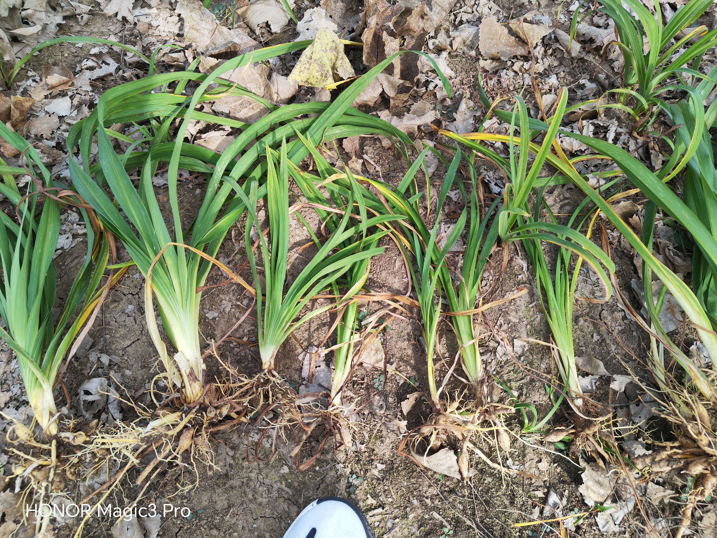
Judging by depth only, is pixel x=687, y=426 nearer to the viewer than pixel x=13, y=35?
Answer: Yes
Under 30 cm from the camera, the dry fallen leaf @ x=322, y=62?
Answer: No
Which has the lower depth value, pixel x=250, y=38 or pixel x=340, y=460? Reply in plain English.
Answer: Pretty sure it's pixel x=340, y=460.
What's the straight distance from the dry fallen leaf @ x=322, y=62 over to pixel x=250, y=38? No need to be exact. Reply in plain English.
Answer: They're about 16 cm apart.
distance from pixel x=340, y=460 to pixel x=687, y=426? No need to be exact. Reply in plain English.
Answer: It's about 38 cm.
